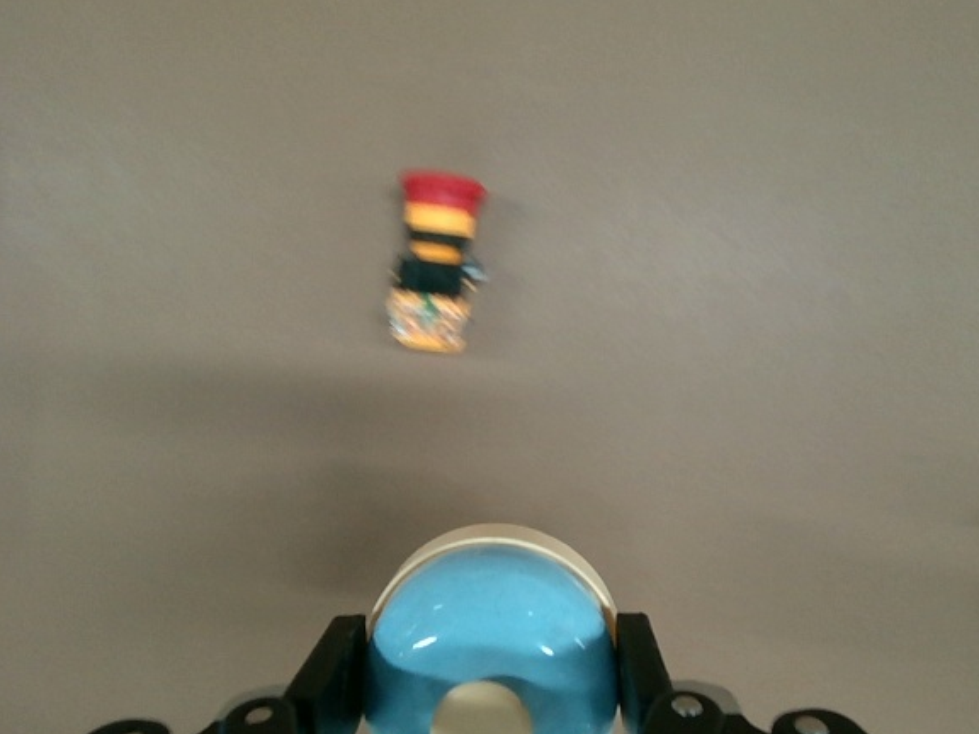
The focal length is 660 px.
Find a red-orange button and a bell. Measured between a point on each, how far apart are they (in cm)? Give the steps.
Red-orange button: pixel (439, 267), depth ≈ 29.2 cm
Bell: pixel (488, 675), depth ≈ 12.8 cm
Difference in the image plane ≈ 11.8 cm
Depth difference = 29.2 − 12.8 = 16.4 cm
Total distance = √(difference in the image plane² + depth difference²) = √(11.8² + 16.4²) = 20.2 cm
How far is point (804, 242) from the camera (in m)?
0.318
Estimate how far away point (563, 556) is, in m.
0.149
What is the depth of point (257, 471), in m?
0.330
